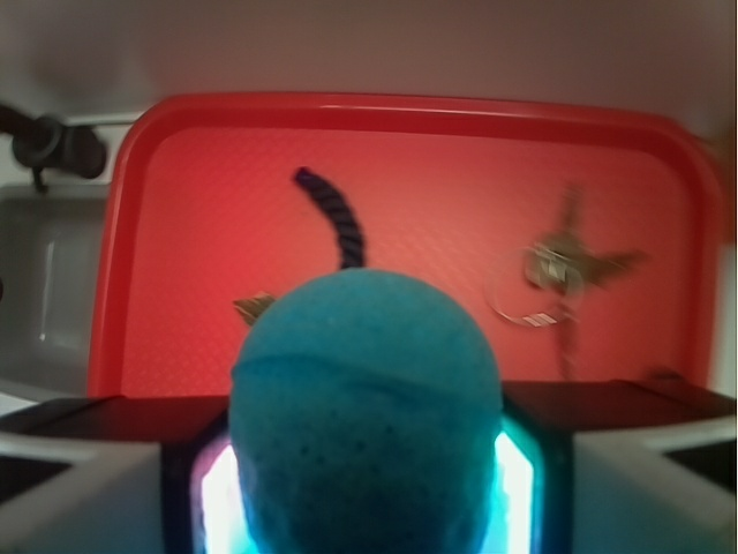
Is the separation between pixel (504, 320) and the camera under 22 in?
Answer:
Yes.
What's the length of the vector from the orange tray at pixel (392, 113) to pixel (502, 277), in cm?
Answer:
14.1 cm or so.
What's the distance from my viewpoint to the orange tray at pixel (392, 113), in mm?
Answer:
It's about 271 mm away.
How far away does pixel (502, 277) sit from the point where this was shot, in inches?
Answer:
Maybe 10.5 in.
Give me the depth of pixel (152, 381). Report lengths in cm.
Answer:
The depth is 29.3 cm.
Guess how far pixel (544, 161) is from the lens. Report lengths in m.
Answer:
I'd say 0.268 m.
